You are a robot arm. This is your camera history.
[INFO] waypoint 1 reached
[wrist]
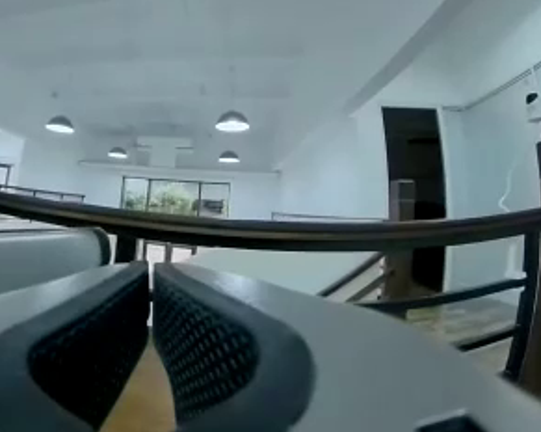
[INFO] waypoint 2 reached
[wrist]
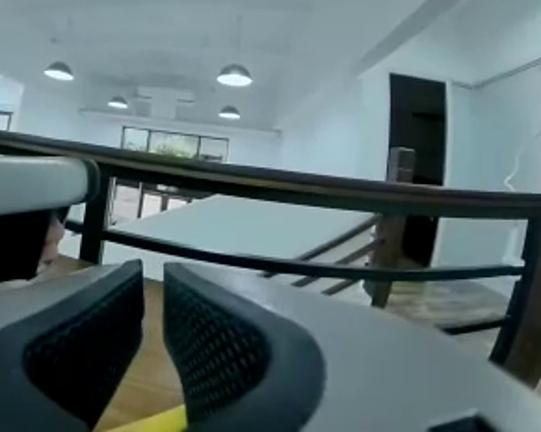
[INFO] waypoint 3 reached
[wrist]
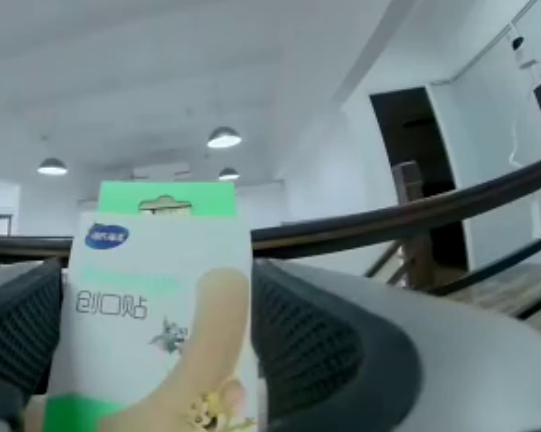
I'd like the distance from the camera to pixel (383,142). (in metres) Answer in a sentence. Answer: The range from the camera to pixel (383,142) is 3.81 meters.
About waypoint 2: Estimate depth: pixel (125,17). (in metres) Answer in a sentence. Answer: The range from the camera to pixel (125,17) is 3.75 meters.
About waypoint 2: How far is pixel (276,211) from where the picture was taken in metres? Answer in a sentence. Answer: From where the picture was taken, pixel (276,211) is about 2.61 meters away.
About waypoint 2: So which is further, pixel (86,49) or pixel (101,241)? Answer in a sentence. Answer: Comparing pixel (86,49) with pixel (101,241), the object at greater depth is pixel (86,49).
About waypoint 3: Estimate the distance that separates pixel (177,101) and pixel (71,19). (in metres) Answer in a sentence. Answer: The real-world distance between pixel (177,101) and pixel (71,19) is approximately 2.76 meters.
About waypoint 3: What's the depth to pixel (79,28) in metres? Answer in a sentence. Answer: Pixel (79,28) is at a depth of 2.51 meters.
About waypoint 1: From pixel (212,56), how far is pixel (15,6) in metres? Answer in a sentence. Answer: In the real scene, pixel (212,56) and pixel (15,6) are separated by 3.43 meters, point to point.
